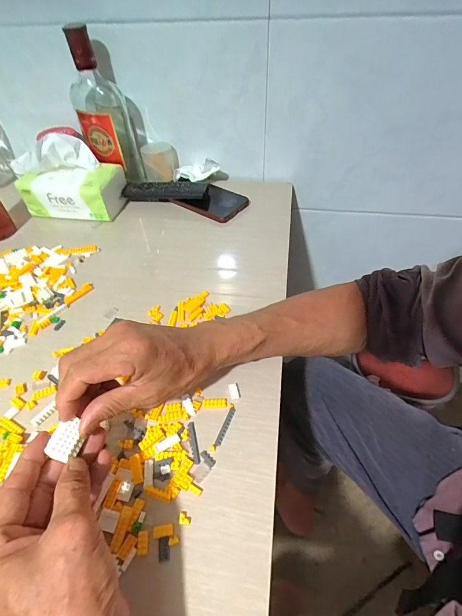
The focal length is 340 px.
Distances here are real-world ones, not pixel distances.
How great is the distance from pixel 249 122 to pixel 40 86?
37.8 centimetres

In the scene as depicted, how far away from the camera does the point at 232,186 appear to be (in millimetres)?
616

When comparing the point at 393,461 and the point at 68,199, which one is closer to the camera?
the point at 393,461

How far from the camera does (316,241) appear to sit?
735 mm

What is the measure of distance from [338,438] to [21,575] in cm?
40.6

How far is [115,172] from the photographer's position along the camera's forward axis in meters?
0.578

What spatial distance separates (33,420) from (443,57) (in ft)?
2.436

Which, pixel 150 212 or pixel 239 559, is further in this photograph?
pixel 150 212

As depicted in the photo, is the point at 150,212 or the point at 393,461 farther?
the point at 150,212

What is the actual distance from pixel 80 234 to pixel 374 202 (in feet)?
1.814

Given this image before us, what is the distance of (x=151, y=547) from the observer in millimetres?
271

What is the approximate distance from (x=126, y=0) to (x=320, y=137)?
570 millimetres

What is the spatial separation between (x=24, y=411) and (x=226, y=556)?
0.247 m

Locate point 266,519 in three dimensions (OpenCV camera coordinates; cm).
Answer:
(2.9, 17.5, 28.3)

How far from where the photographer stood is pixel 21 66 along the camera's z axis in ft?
1.925

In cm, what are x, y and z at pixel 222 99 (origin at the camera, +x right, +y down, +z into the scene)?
(-1.5, -36.1, 59.2)

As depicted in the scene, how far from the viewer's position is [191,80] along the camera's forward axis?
0.608 m

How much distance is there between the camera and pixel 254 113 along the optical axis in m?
0.581

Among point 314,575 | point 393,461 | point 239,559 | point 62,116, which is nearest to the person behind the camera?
point 239,559

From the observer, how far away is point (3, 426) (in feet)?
1.135

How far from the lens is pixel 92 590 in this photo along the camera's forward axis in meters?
0.191

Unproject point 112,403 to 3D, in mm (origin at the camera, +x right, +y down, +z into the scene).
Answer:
(-96, 78, 279)

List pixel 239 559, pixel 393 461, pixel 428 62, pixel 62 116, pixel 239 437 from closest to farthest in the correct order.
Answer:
1. pixel 239 559
2. pixel 239 437
3. pixel 393 461
4. pixel 428 62
5. pixel 62 116
